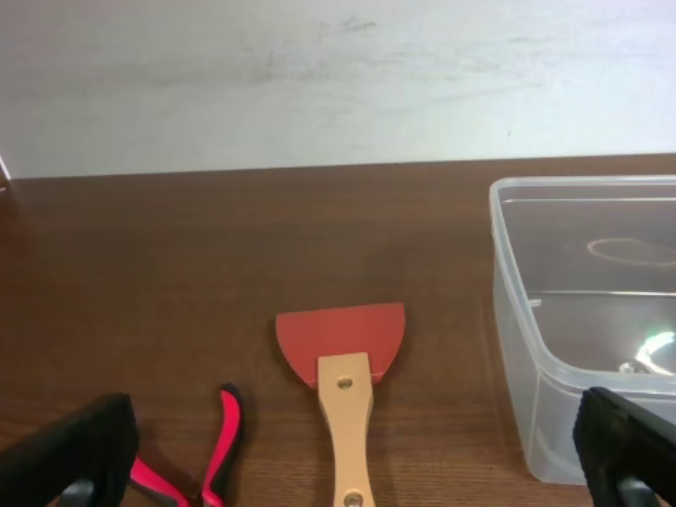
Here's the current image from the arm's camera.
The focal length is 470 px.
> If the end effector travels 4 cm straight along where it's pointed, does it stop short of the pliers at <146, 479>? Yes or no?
yes
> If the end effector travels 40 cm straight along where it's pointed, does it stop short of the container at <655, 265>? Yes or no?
no
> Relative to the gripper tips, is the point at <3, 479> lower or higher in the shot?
The point at <3, 479> is lower in the shot.
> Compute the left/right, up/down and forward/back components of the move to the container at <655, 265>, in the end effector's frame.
The gripper should go 0.220 m right, 0.089 m down and 0.232 m forward.
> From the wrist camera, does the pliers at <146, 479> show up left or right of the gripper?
Left, as far as I can tell.
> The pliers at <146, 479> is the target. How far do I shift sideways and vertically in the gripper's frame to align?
To center the pliers at <146, 479> on the tool axis, the gripper moves 0.116 m left and 0.152 m down.
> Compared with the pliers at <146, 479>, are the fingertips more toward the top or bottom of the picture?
The fingertips are nearer the top of the picture than the pliers at <146, 479>.
